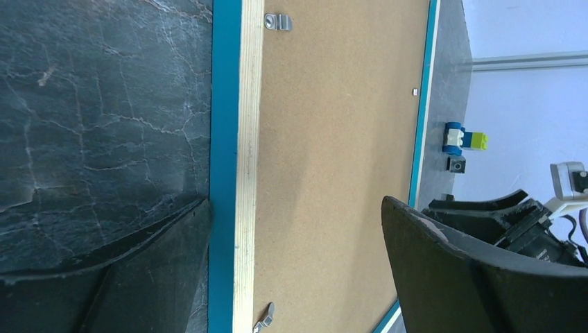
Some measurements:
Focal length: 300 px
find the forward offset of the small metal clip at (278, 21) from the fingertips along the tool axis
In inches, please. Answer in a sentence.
The axial distance from the jaws to the small metal clip at (278, 21) is 3.3 inches.
